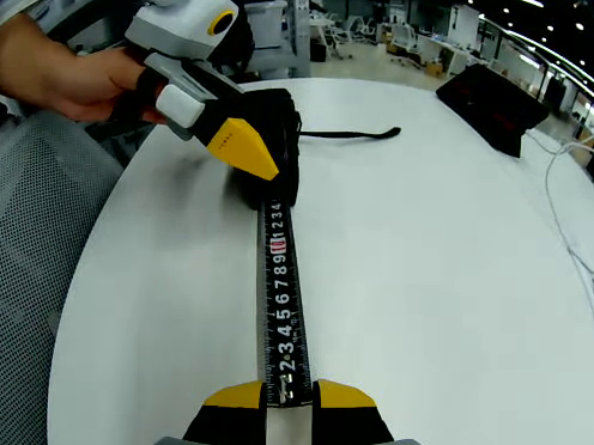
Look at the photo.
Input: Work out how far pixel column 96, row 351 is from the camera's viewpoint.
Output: approximately 12.9 centimetres
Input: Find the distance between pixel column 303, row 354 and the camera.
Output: approximately 11.3 centimetres
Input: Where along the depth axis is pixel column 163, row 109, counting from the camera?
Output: approximately 14.5 centimetres
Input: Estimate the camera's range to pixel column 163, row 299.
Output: approximately 16.0 centimetres
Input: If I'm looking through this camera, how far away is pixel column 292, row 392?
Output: approximately 9.9 centimetres
